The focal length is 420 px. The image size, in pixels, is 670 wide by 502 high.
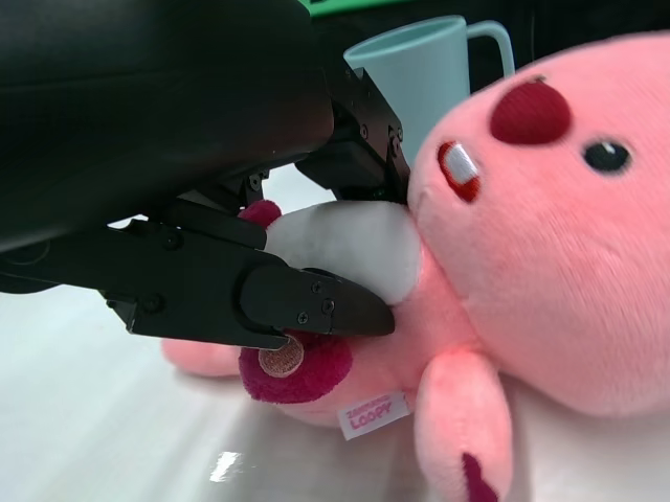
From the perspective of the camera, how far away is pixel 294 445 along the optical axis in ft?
0.524

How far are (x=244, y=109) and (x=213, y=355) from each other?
0.481 ft

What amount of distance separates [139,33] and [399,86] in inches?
8.88

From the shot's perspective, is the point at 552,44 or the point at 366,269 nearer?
the point at 366,269

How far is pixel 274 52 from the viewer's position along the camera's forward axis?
2.85 inches

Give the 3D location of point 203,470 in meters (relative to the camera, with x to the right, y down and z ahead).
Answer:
(-0.054, 0.086, 0.161)

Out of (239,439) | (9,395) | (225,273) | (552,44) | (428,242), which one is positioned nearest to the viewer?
(225,273)

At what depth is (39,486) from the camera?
0.178m

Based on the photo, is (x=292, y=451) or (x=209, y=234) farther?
(x=292, y=451)

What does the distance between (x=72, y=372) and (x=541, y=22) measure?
0.761 meters

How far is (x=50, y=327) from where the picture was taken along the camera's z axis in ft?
0.932

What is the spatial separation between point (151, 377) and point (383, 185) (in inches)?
6.37

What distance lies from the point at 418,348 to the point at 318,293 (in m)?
0.042

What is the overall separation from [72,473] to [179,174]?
181mm

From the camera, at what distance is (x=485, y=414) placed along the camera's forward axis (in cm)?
10.8

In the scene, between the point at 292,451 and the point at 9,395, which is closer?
the point at 292,451

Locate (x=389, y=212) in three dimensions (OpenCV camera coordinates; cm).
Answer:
(1.5, -1.2, 12.9)

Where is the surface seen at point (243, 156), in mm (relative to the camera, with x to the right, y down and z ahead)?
(-17, -16, 71)

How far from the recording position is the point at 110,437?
7.41 inches

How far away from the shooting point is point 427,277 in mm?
124

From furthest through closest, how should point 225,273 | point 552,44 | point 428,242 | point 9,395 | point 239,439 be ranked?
point 552,44 → point 9,395 → point 239,439 → point 428,242 → point 225,273

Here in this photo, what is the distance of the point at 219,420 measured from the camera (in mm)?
178

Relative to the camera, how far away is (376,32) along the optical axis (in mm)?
759
